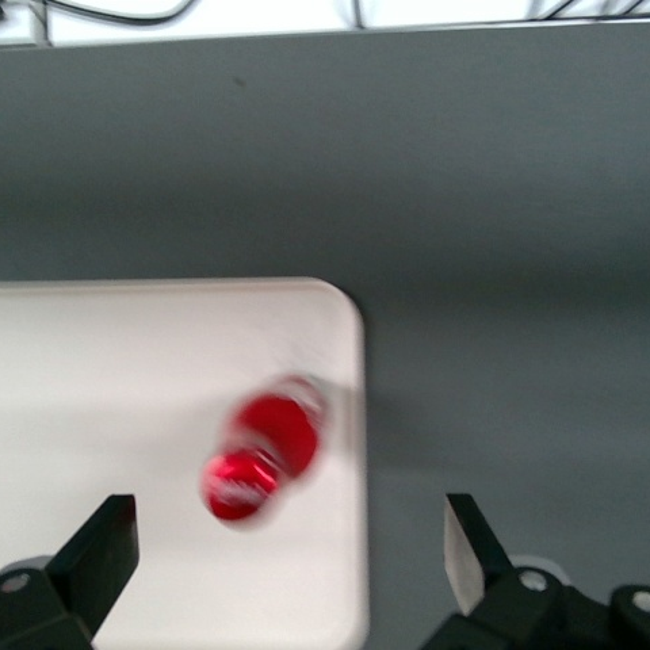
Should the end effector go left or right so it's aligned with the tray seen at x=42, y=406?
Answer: left
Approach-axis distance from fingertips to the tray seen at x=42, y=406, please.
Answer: about 216 mm
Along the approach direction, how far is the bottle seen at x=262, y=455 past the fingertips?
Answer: about 115 mm
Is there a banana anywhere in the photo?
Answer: No, there is no banana in view.
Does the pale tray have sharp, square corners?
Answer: No, the tray's visible corners are rounded.
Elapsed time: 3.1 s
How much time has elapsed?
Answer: The elapsed time is 3.1 s.
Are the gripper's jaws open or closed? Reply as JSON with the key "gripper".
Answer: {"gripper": "open"}
